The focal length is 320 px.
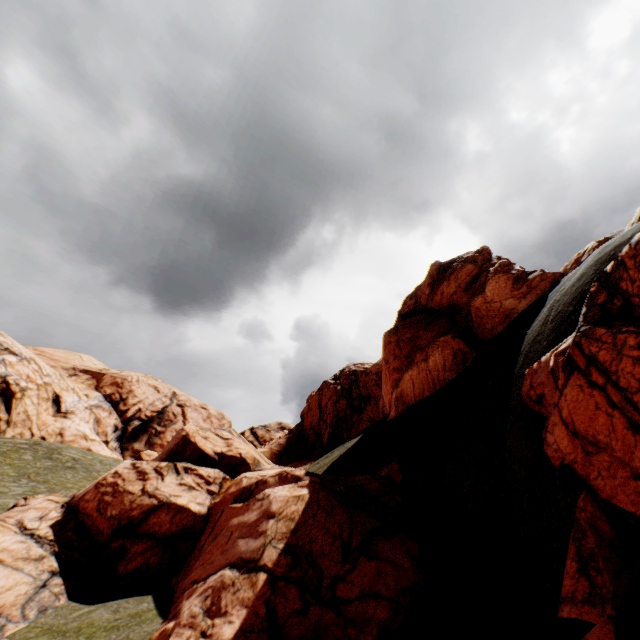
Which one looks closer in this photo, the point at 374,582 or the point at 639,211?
the point at 374,582

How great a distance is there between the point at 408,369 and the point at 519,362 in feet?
32.7

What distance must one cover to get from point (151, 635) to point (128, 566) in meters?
4.73

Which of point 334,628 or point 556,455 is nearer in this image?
point 556,455

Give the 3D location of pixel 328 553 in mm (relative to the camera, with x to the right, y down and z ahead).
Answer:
(242, 6641, 9102)

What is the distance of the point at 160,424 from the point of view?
190 ft

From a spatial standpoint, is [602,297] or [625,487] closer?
[625,487]

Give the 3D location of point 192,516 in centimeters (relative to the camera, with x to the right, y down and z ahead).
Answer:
(-527, 813, 1323)

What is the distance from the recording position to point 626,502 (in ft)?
16.7

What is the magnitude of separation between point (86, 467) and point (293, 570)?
28.8 meters

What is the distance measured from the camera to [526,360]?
32.2 feet

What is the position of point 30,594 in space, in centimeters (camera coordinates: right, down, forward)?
(-930, 882, 1028)

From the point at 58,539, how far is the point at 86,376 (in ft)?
164

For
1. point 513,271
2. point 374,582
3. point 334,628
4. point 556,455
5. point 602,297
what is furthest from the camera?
point 513,271

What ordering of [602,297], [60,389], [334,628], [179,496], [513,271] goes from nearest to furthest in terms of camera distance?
[602,297]
[334,628]
[179,496]
[513,271]
[60,389]

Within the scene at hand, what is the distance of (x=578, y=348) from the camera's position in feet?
18.8

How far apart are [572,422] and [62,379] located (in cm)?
5775

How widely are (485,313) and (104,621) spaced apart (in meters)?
19.5

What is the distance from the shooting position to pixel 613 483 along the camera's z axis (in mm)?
5277

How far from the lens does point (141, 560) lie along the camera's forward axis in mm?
12297

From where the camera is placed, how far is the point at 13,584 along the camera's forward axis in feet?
33.7

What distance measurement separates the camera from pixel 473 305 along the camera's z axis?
17.6 meters

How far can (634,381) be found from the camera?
473cm
